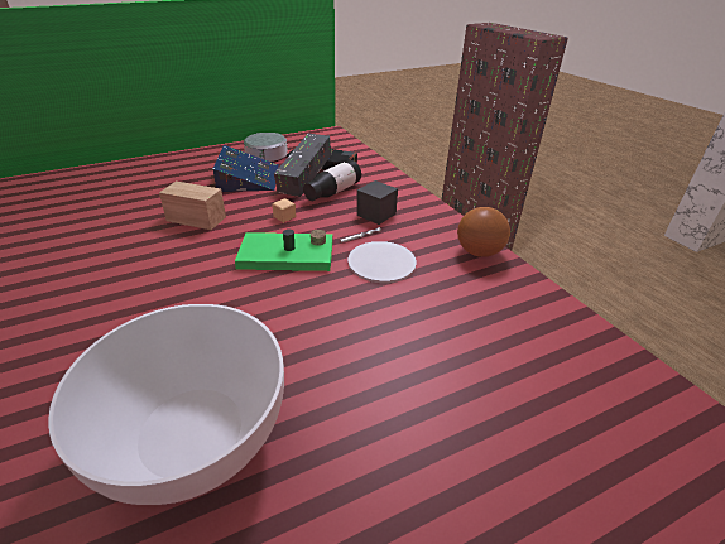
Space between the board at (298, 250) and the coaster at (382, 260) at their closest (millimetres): 23 mm
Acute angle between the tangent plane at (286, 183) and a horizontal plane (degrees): 81 deg
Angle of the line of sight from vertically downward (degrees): 53 deg
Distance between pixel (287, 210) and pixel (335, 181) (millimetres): 105 mm
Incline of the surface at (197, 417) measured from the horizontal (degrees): 0 deg
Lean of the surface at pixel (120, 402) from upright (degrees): 44 deg
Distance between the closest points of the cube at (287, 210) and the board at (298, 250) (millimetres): 50 mm
